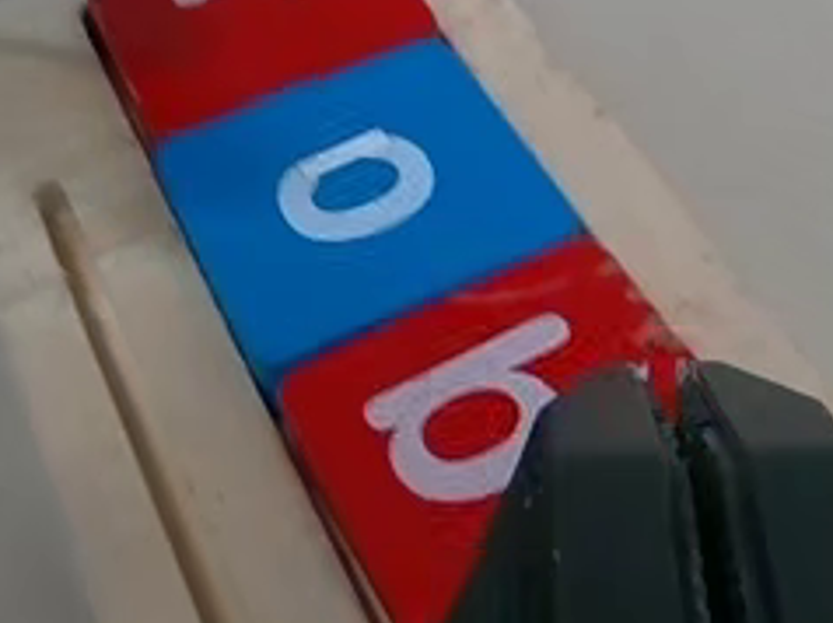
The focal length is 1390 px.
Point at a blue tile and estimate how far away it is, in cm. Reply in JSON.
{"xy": [369, 190], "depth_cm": 12.4}
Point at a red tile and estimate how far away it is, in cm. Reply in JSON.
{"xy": [250, 5], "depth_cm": 14.3}
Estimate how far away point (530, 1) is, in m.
0.157
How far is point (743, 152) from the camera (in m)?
0.140
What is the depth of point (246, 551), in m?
0.110
